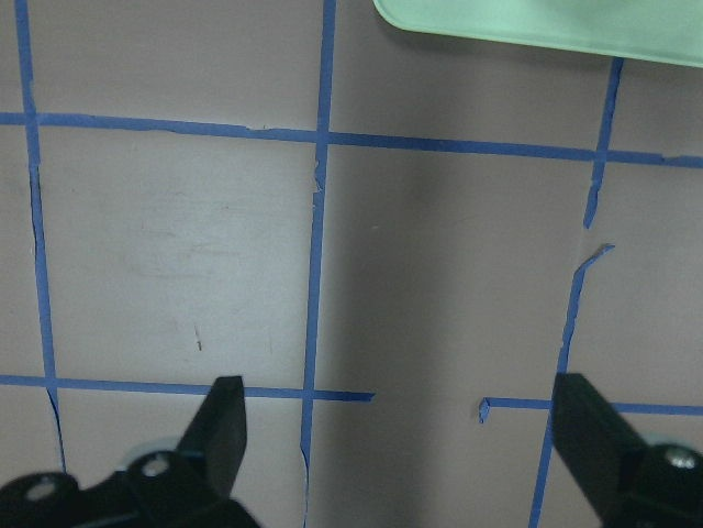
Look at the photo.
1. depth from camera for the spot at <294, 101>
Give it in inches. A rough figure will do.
16 inches from the camera.
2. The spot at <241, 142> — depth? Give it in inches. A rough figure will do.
Looks like 17 inches.
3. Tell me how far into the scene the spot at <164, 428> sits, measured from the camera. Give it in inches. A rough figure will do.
That's 19 inches.
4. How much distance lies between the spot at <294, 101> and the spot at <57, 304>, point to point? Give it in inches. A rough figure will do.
approx 11 inches
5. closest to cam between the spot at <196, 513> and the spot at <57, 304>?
The spot at <196, 513> is the nearer one.
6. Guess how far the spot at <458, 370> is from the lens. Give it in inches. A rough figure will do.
It's 19 inches away.
